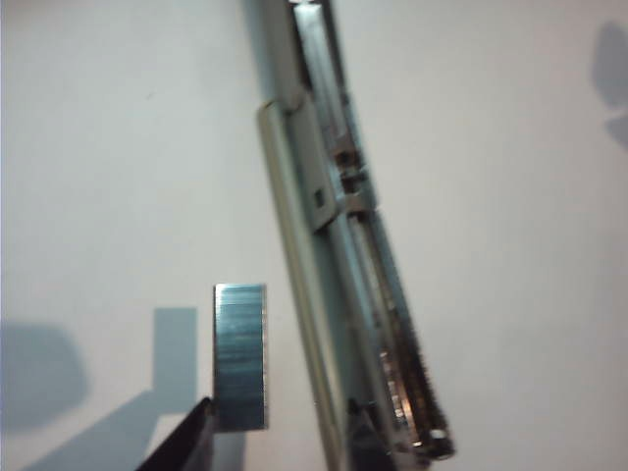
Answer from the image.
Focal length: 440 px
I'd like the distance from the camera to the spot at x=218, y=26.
About 0.192 m.
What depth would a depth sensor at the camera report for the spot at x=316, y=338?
About 0.166 m.
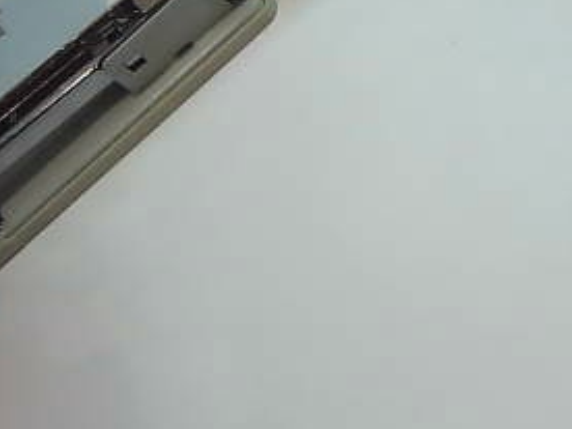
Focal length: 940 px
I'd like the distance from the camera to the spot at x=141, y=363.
About 0.317 m.
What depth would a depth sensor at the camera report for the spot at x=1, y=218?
About 0.355 m.
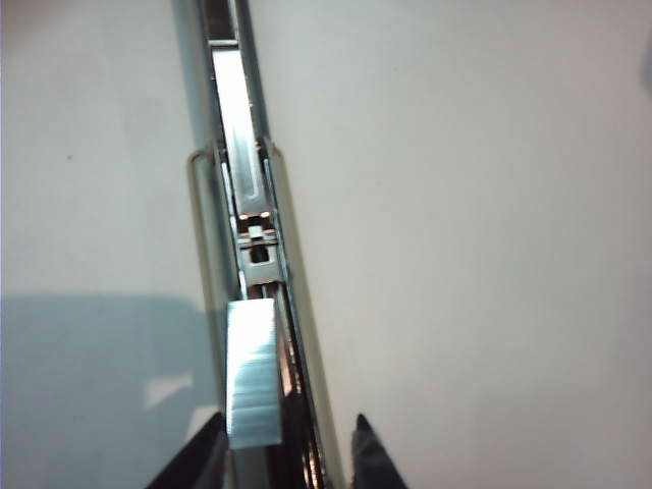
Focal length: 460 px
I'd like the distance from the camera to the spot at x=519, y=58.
About 0.236 m.
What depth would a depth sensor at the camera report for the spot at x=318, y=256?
About 0.185 m.
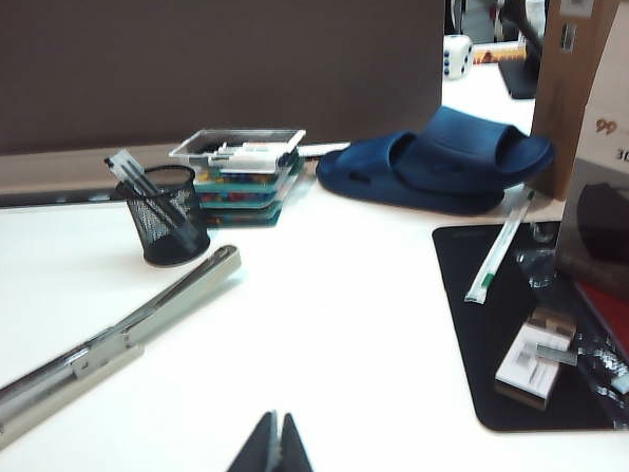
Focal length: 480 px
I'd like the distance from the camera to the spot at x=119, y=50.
About 0.752 m.
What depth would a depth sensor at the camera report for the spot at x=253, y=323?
About 0.482 m.
